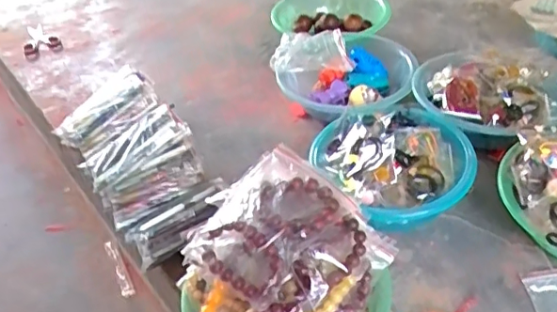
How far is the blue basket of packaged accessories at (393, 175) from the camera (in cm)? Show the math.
Endpoints: (308, 160), (477, 160)
Real size ≈ 23.9 cm
Apparent size = 477 - 308 = 169 px
Focal length ≈ 550 px
Depth = focal length * real size / apparent size = 550 * 23.9 / 169 = 77.8 cm
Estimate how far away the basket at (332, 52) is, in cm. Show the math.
Endpoints: (275, 79), (418, 65)
Real size ≈ 25.0 cm
Apparent size = sqrt((418 - 275)^2 + (79 - 65)^2) = 144 px
Depth = focal length * real size / apparent size = 550 * 25.0 / 144 = 95.5 cm
